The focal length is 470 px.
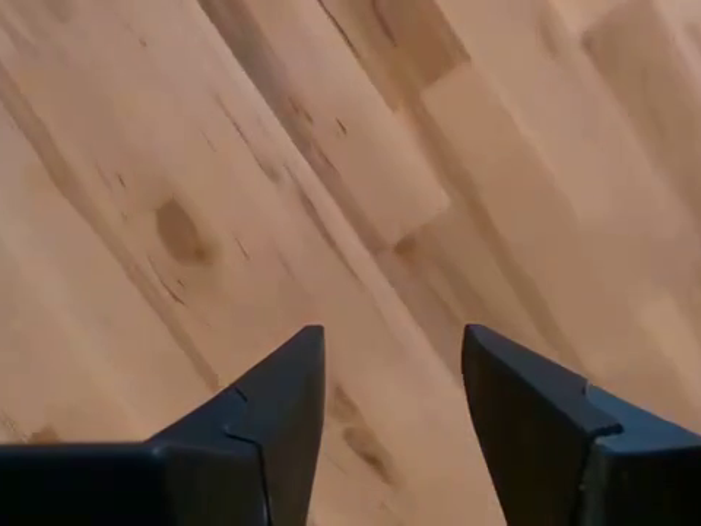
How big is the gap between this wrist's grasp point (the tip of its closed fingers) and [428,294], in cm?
10.9

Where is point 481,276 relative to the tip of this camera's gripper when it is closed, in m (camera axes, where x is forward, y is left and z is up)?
(0.106, -0.048, 0.012)

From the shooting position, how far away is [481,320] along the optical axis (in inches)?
8.50

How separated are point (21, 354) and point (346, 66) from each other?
7.76 inches

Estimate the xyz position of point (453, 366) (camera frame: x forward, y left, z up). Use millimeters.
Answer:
(216, -47, -47)

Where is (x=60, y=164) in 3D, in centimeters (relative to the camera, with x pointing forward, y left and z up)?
(21.3, 13.0, 4.4)

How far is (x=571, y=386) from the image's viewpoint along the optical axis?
0.074m

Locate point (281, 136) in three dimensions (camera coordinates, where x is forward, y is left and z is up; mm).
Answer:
(213, 31, 57)

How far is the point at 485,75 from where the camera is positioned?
213mm

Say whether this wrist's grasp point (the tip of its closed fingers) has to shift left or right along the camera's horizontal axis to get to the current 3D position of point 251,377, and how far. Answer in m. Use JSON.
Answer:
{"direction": "left", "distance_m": 0.028}

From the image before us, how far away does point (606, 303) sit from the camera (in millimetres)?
216

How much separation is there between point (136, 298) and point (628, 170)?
23.2 cm

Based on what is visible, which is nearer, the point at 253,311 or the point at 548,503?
the point at 548,503

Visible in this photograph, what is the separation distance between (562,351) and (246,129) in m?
0.176

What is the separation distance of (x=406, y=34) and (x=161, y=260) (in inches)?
5.93

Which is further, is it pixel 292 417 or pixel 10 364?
pixel 10 364

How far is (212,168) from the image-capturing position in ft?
0.701

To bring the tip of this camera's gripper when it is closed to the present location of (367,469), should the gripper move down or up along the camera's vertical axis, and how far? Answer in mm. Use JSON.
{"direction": "down", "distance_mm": 76}

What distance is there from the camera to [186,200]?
21.4cm

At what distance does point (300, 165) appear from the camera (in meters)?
0.214

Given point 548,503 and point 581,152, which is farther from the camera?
point 581,152

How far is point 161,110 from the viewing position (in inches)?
8.38

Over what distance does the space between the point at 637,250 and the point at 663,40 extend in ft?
0.318

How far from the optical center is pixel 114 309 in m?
0.215

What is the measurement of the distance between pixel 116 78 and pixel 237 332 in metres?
0.127
